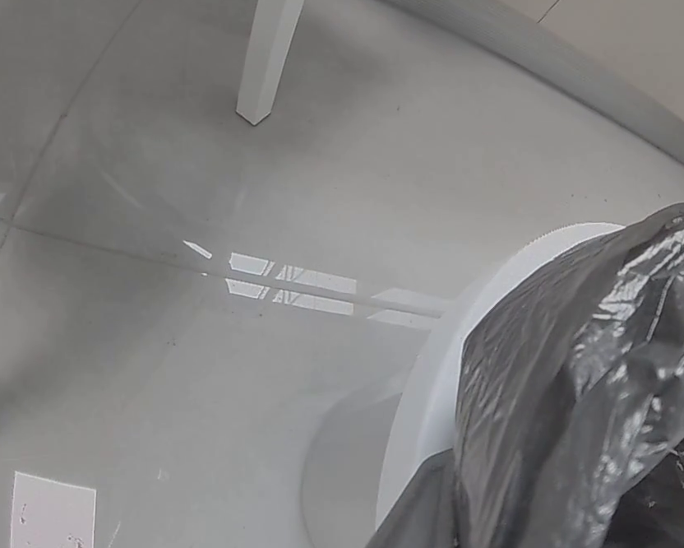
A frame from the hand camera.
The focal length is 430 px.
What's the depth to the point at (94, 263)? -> 321 mm.
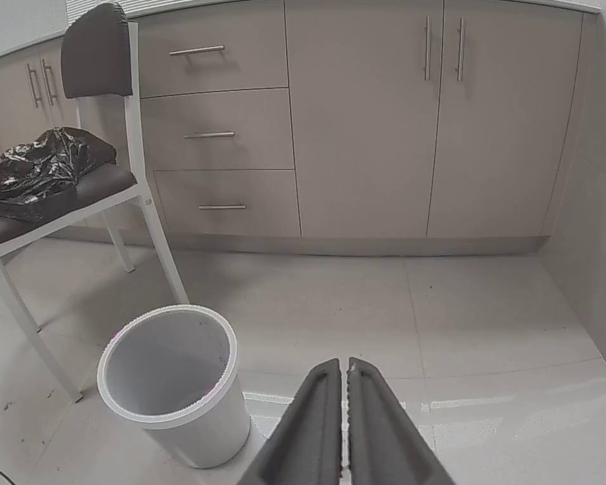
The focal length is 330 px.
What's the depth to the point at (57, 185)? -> 549 mm.
